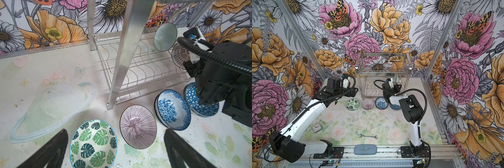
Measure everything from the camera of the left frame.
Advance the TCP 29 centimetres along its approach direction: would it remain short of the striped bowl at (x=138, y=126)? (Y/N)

N.

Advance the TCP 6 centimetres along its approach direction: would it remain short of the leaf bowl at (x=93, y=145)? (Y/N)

Y.

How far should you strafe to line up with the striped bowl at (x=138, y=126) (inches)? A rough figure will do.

right: 3

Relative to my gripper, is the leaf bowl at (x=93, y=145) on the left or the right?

left

